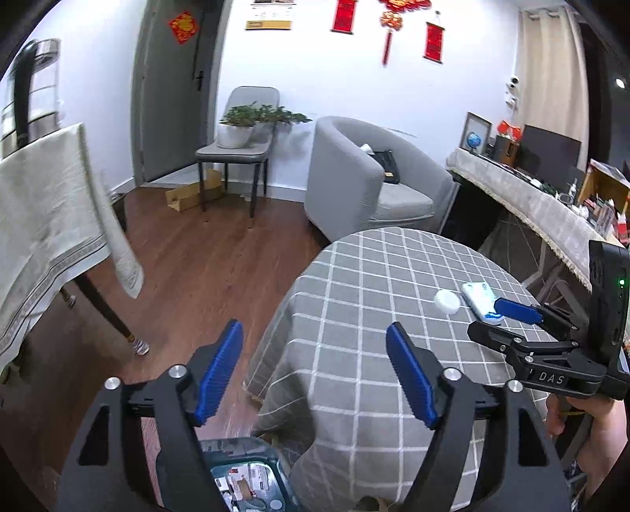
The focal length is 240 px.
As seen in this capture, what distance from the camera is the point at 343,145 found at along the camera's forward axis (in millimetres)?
953

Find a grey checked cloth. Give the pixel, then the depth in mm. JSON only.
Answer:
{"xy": [374, 295], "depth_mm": 296}

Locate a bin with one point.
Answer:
[248, 477]

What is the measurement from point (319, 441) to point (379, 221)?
99.6 centimetres

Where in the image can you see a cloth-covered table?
(43,221)

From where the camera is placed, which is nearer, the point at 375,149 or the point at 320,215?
the point at 320,215

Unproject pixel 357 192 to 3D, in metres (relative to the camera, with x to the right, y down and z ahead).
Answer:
(0.181, -0.275, 0.948)

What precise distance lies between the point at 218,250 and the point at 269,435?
98.5 centimetres

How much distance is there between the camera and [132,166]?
64.45 inches

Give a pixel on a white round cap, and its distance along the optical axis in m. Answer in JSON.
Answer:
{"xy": [447, 301], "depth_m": 0.288}

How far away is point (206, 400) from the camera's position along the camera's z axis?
0.221 feet

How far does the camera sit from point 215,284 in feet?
3.23

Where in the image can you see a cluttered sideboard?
[551,201]

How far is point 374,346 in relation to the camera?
232 millimetres

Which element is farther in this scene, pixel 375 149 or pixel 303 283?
pixel 375 149

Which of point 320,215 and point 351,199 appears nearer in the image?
point 351,199

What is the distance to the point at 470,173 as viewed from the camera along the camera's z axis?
1249mm

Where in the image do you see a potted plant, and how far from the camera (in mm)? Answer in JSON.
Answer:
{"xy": [240, 134], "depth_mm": 1201}

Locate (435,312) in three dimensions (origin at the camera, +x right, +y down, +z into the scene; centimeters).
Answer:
(16.1, 6.8, 28.7)

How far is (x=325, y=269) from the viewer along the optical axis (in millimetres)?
322

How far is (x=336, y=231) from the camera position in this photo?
1.13m

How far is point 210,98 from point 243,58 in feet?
1.26

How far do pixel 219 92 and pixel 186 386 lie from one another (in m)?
1.87
